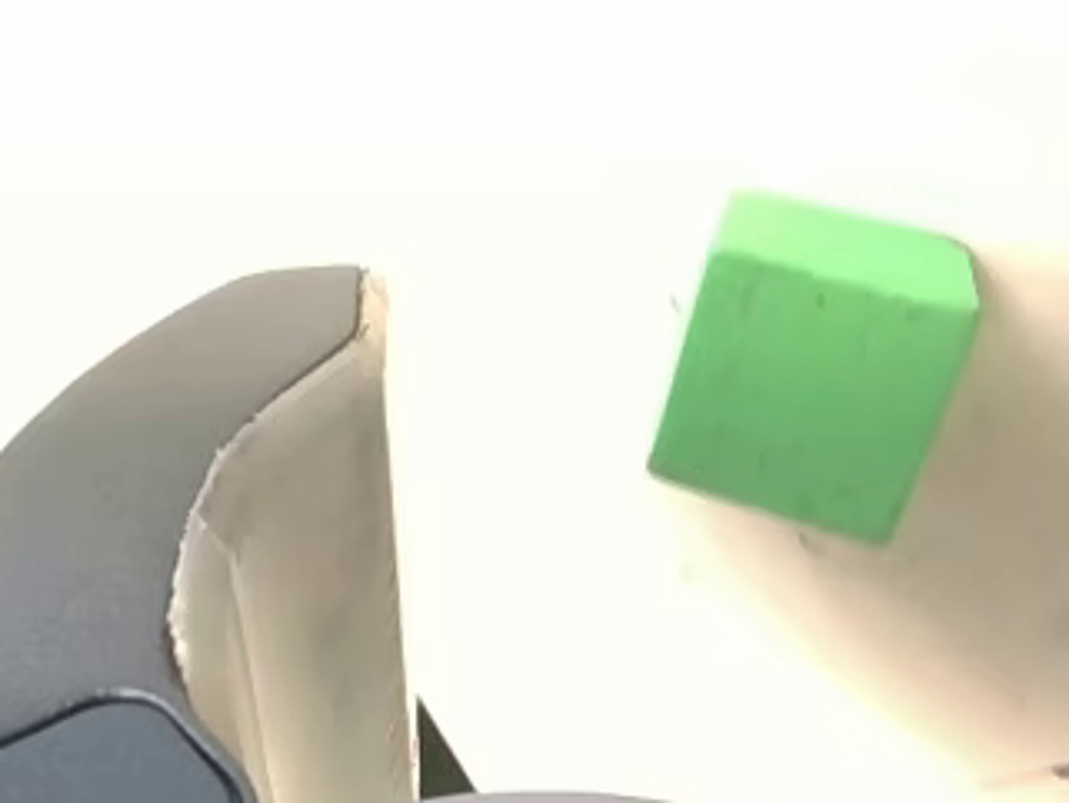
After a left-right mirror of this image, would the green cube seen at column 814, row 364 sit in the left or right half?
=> left
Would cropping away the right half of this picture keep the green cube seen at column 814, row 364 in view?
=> no
